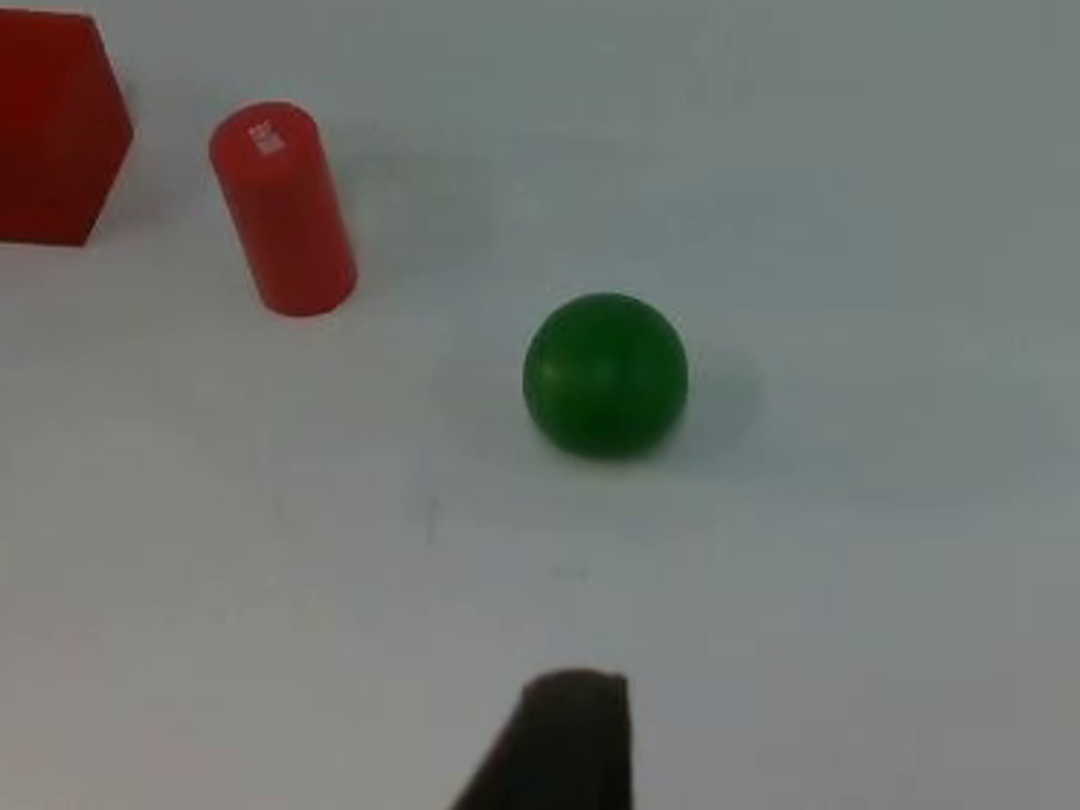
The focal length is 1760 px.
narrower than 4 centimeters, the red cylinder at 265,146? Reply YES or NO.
YES
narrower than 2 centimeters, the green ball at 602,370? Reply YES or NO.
NO
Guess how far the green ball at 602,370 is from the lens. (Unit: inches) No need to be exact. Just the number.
18
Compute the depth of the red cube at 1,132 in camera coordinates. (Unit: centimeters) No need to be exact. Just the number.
49
